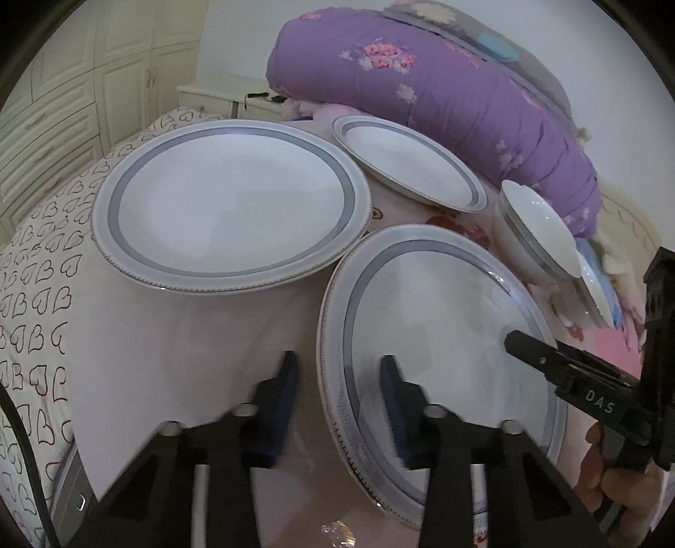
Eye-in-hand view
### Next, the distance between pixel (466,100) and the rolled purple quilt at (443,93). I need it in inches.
Around 1.9 in

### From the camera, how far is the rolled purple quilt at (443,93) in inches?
Around 15.4 in

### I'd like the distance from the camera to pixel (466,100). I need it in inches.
Around 15.1 in

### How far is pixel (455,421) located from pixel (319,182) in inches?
Around 6.6 in

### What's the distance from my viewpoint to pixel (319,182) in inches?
Around 7.0 in

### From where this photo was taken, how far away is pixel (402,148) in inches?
Around 10.9 in

